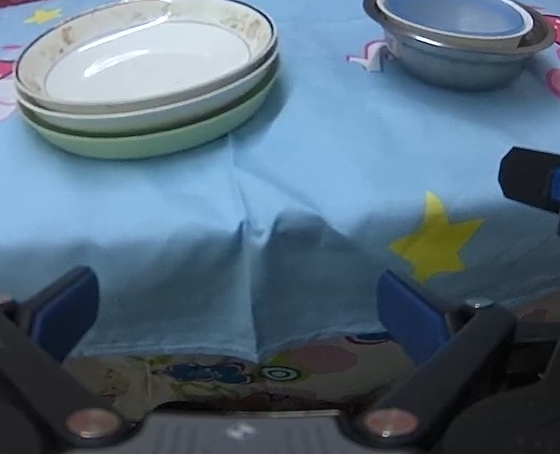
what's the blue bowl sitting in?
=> The blue bowl is sitting inside a metal bowl.
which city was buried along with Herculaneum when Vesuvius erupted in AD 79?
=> Pompeii
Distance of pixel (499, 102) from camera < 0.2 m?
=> No
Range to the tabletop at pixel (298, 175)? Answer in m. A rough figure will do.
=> 0.26
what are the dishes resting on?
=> a light blue patterned cloth
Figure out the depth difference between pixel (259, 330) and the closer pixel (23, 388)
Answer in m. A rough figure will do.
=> 0.20
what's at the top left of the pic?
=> a stack of plates
